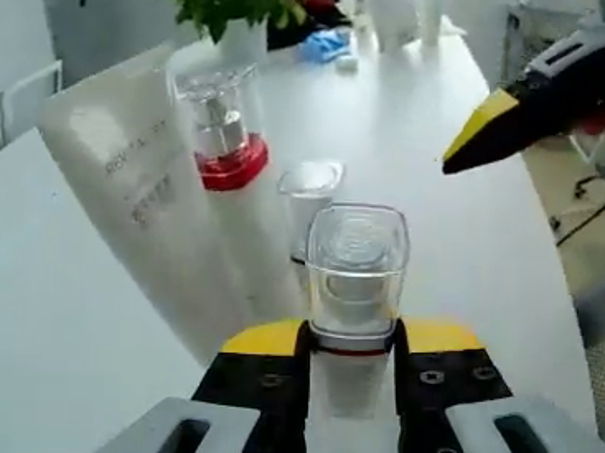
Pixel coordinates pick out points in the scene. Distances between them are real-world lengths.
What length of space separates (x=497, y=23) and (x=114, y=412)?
2.363 m

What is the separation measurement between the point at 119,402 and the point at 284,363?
179mm

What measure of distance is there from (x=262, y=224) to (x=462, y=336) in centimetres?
10.8

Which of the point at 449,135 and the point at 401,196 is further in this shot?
the point at 449,135

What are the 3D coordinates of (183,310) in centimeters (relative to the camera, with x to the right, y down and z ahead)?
(-4.7, 3.4, 13.0)

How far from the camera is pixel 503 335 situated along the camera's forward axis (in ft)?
0.635

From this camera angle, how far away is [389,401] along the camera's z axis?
0.179 meters

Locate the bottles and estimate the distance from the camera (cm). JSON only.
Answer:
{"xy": [272, 211], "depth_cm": 17.0}

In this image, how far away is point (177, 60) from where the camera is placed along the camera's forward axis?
1.060 meters

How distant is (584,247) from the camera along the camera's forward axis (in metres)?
1.076

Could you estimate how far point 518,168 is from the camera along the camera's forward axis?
326 millimetres

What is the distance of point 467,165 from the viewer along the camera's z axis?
151mm

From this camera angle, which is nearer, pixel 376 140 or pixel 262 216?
pixel 262 216

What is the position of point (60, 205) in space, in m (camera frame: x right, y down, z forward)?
(-0.337, -0.014, 0.398)

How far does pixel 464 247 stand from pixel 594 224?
1429 mm

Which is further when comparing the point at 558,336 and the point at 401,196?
the point at 401,196

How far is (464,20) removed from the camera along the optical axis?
5.528ft

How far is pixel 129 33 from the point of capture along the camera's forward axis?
7.270ft
